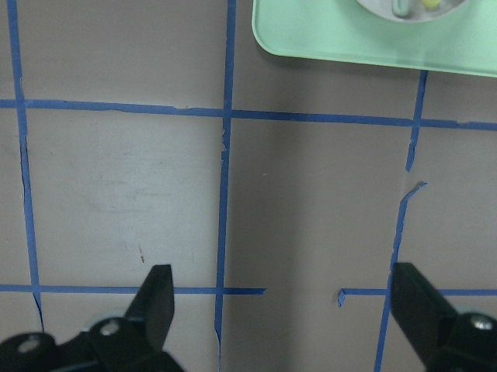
Figure out the distance from the fingertips to the plate located at (x=420, y=15). -> 394 millimetres
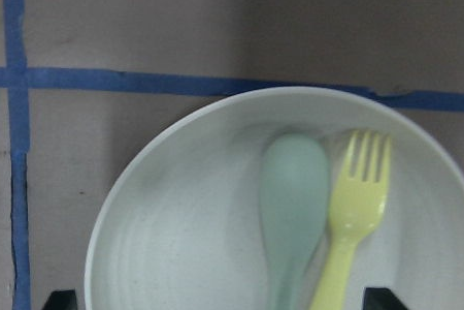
Figure out the distance from the fingertips to the plate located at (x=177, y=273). -> 102 millimetres
